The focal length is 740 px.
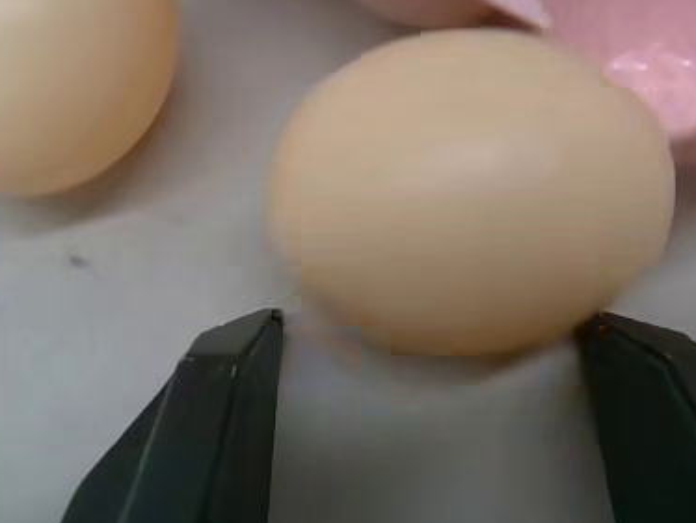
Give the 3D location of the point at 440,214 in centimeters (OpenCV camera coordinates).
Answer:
(0.9, -0.5, 7.4)

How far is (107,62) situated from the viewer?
0.309 feet

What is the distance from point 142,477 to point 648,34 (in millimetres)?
98

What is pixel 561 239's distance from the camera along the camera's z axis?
7.8 centimetres

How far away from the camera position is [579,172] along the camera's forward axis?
0.253ft

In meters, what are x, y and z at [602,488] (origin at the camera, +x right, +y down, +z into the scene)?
(0.031, 0.028, 0.089)

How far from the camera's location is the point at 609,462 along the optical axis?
0.086 m

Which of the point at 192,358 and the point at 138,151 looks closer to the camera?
the point at 192,358

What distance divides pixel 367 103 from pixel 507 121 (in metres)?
0.016

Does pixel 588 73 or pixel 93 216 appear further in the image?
pixel 93 216

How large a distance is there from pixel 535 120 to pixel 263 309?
45mm

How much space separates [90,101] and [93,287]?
2.7 centimetres

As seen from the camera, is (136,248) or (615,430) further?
(136,248)

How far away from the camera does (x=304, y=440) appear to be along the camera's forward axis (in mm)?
94

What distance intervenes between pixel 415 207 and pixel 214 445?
0.030 meters

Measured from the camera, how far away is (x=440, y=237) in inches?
2.93

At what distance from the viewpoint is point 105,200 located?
0.112m

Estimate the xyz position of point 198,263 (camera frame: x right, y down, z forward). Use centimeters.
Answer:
(-2.2, 0.0, 10.7)

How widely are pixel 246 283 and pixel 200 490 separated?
1.76 inches

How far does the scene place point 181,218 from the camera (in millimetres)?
109

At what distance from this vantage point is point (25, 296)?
106 mm
